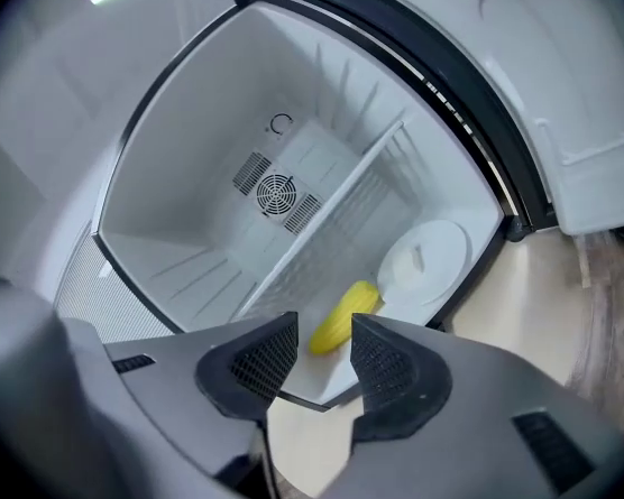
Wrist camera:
**The white plate seen at (431, 265) to the open mini fridge seen at (189, 253), how far (millimetres)?**
386 mm

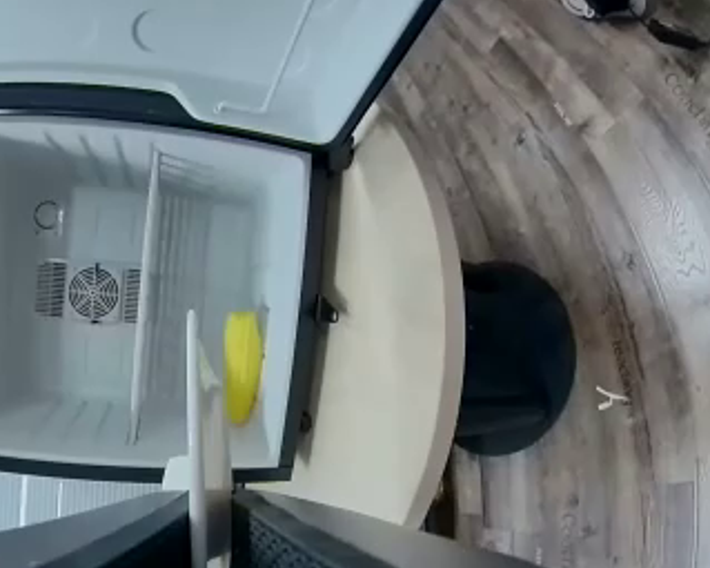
**The point at (361, 433) to the point at (435, 188), how far (millimetres)?**
229 mm

